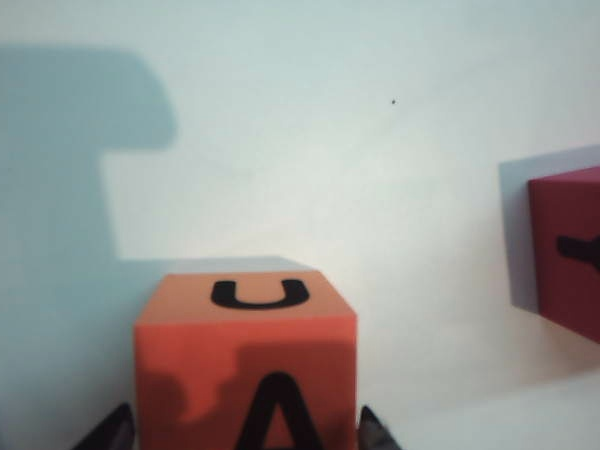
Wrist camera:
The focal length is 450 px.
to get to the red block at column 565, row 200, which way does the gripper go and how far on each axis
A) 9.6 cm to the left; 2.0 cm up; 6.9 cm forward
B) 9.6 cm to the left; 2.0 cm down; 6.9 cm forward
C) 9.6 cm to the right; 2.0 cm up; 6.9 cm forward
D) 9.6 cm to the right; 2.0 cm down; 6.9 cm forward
C)
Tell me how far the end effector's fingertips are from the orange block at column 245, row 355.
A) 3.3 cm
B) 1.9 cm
B)
